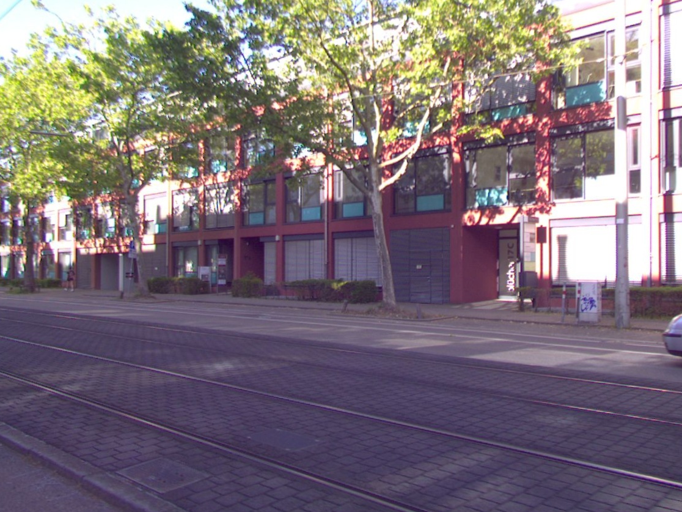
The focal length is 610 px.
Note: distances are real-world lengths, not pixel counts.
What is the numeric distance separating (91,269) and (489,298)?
34.5 metres

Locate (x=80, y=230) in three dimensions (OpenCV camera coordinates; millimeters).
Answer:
(-20609, -1940, 50565)

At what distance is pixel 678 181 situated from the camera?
59.2 ft

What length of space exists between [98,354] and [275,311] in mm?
14242

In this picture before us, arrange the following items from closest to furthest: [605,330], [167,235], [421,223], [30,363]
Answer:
[30,363] → [605,330] → [421,223] → [167,235]

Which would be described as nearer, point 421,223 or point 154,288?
point 421,223

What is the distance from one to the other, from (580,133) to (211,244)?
2307cm

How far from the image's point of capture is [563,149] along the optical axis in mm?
23941

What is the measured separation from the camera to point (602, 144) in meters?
23.0

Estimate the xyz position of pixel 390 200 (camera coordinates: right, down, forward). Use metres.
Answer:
(2.20, -2.35, 26.42)

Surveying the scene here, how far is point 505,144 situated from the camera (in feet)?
73.9

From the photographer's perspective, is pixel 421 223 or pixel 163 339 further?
pixel 421 223

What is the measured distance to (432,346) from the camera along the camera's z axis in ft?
39.6

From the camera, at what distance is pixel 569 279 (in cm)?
2054

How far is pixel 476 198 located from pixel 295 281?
1126cm

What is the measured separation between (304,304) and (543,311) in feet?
37.0

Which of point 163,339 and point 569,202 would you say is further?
point 569,202

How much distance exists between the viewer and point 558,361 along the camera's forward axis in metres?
9.62

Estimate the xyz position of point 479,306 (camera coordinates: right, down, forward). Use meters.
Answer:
(5.46, 1.90, 23.49)

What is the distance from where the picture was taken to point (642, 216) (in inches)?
731

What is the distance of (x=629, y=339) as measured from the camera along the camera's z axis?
13681 mm

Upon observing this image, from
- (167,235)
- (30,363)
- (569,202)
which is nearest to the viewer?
(30,363)

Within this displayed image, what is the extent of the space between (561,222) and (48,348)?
16.2 meters
